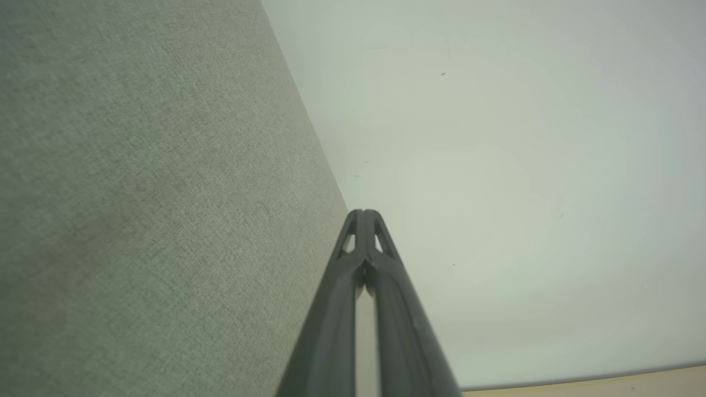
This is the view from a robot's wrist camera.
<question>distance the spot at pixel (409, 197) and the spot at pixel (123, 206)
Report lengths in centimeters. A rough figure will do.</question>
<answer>54</answer>
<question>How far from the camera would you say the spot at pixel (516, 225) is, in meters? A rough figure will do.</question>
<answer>0.60</answer>
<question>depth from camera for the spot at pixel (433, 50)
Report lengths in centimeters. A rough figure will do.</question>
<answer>51</answer>
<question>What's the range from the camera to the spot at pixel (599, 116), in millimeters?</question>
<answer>462</answer>
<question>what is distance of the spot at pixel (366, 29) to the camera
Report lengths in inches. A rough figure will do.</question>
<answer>20</answer>
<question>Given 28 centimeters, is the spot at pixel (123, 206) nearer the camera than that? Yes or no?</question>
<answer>yes</answer>
